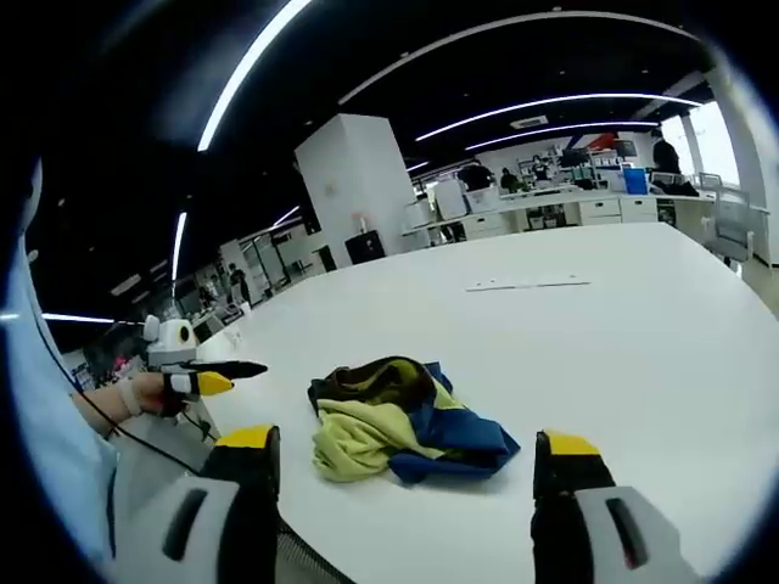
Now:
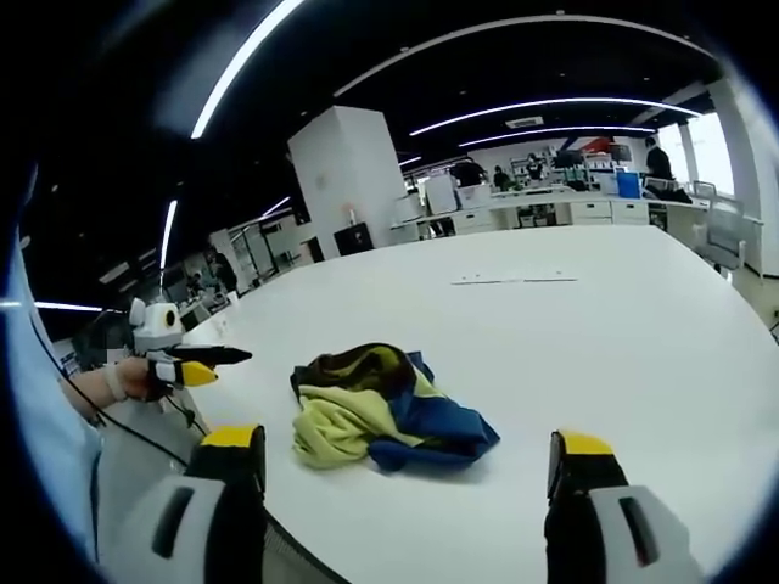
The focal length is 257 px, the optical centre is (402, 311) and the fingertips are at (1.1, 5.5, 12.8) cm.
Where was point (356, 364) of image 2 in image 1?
[374, 377]
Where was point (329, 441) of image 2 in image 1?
[349, 455]
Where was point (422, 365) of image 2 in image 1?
[441, 376]
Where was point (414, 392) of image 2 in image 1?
[434, 404]
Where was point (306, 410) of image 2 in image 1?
[325, 425]
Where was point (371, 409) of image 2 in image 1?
[392, 422]
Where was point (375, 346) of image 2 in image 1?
[393, 359]
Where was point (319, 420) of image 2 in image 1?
[339, 434]
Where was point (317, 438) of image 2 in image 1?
[337, 453]
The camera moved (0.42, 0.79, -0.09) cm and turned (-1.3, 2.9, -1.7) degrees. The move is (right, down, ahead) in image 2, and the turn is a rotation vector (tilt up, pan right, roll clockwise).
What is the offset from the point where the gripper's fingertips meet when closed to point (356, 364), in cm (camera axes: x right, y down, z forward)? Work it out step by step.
Match in image 1: (374, 377)
Lens distortion: small
Corrected for the turn = (374, 377) rotated by (1.3, -2.9, 1.7) degrees = (359, 370)
Parallax in y = 370 - 364 = 6 px, too small to triangulate
Depth: about 29.1 cm
Right of the camera: about -5.4 cm
Down from the camera: about 6.2 cm
Offset = (right, down, depth) - fingertips = (-5.4, 6.2, 29.1) - (1.1, 5.5, 12.8) = (-6.5, 0.7, 16.3) cm
Is that point where the fingertips would close? no
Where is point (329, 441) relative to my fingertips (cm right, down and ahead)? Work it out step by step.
Match in image 1: (349, 455)
Lens distortion: too large to triangulate
Depth: about 22.9 cm
Right of the camera: about -7.4 cm
Down from the camera: about 13.1 cm
Offset = (right, down, depth) - fingertips = (-7.4, 13.1, 22.9) - (1.1, 5.5, 12.8) = (-8.5, 7.6, 10.1) cm
Is that point where the fingertips would close? no
